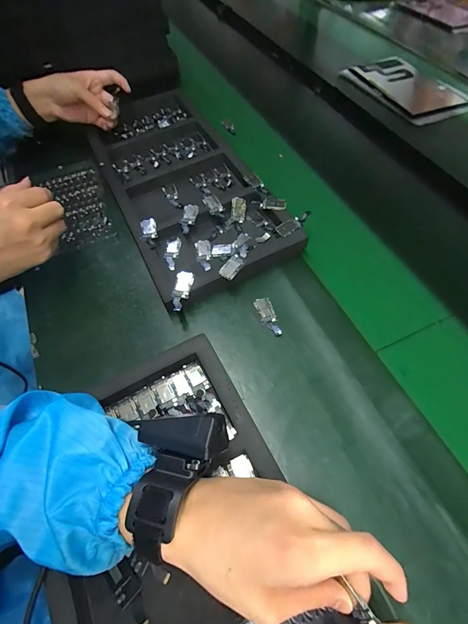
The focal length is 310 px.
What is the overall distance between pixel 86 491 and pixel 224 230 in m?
0.377

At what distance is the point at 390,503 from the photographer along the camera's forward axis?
302 mm

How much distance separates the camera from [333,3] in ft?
3.635

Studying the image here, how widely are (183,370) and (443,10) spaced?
1498 mm

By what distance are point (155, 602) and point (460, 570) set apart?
0.887ft

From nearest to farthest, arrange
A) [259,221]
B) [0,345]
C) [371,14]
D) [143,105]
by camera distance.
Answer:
[259,221]
[0,345]
[143,105]
[371,14]

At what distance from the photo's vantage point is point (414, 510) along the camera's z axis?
0.974 feet

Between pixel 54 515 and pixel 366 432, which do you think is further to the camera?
pixel 366 432

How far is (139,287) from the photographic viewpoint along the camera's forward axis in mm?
452

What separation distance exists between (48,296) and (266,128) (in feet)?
2.455

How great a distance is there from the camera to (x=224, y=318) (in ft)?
1.371

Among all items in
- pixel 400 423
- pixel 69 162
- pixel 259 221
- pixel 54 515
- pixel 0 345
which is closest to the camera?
pixel 54 515

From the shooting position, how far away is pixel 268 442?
337 mm

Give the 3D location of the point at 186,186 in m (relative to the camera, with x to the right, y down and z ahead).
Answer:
(-0.082, -0.217, 0.531)

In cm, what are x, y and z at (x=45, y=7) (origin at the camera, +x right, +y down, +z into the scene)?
(-33.3, -53.7, 54.4)

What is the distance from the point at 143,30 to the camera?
704 mm

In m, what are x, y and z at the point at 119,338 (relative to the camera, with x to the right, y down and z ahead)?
(-0.159, 0.037, 0.426)

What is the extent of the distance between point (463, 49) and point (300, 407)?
4.385 ft

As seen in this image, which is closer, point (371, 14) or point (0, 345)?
point (0, 345)

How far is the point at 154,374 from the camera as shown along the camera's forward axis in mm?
366

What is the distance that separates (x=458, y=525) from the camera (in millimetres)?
290

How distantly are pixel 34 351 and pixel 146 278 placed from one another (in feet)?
0.576

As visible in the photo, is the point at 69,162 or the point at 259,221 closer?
the point at 259,221
